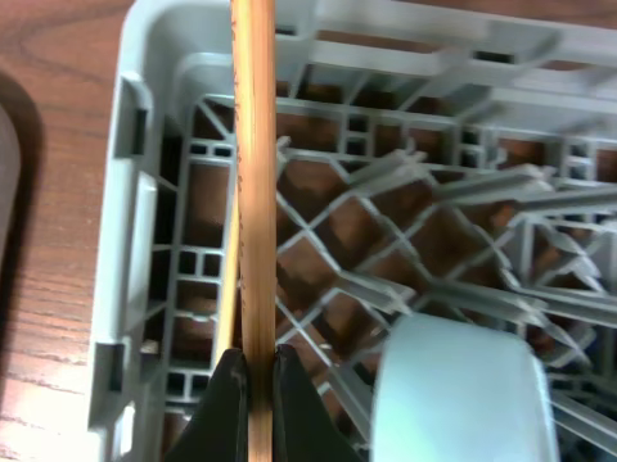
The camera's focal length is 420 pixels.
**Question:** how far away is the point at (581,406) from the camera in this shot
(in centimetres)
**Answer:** 21.6 cm.

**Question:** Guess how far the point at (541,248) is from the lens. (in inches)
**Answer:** Looks like 10.4 in.

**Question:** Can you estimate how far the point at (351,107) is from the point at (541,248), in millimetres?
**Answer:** Straight line: 142 mm.

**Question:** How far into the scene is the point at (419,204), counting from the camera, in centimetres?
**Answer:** Its depth is about 25.7 cm.

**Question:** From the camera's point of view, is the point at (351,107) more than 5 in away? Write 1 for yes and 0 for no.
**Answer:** 1

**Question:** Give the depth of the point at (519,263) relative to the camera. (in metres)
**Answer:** Looks like 0.253 m.

